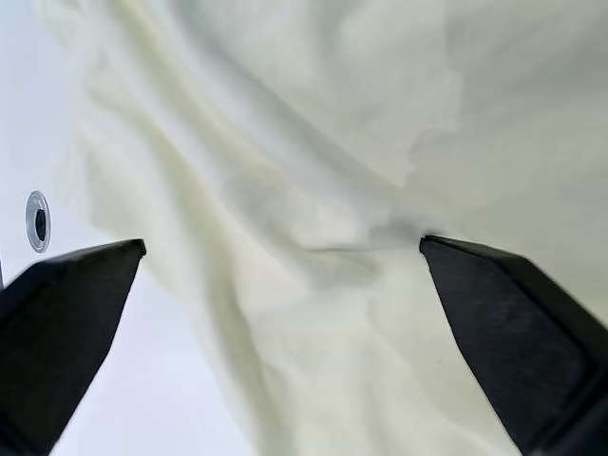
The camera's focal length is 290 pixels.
Of point 50,241 and point 312,361, is the latter farther from the camera? Answer yes or no.
Answer:
No
Which is farther away in this picture, point 381,232 or point 73,268?
Answer:
Point 381,232
Give the depth of point 529,299 relative to the camera.
Answer:
Approximately 2.2 inches
